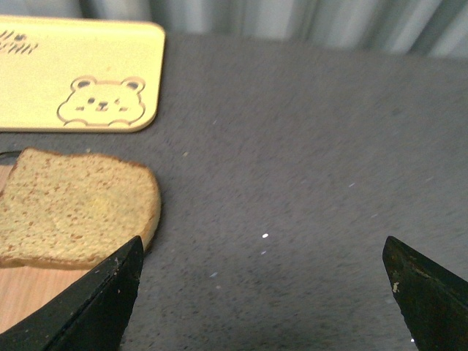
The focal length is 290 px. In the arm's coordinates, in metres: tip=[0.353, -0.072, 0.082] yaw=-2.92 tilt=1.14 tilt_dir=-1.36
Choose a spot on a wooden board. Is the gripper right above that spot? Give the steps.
Wooden board: pixel (28, 288)
Going straight down, the gripper lands at: (237, 326)
Error right in the picture ≈ -0.172 m
Error up in the picture ≈ 0.022 m
Picture right, in the arm's axes = (cos(yaw), sin(yaw)) = (cos(-2.92), sin(-2.92)) = (-0.976, -0.220)
Picture up, in the arm's axes = (-sin(yaw), cos(yaw)) = (0.220, -0.976)
Move = error right × picture right + error up × picture up = -0.172 × (-0.976, -0.220) + 0.022 × (0.220, -0.976) = (0.173, 0.016) m
Target = tip + move = (0.353, -0.072) + (0.173, 0.016) = (0.526, -0.056) m
Length of the move = √(0.173² + 0.016²) = 0.174 m
Lined up (within 0.02 m)? 0.174 ≥ 0.02, so no
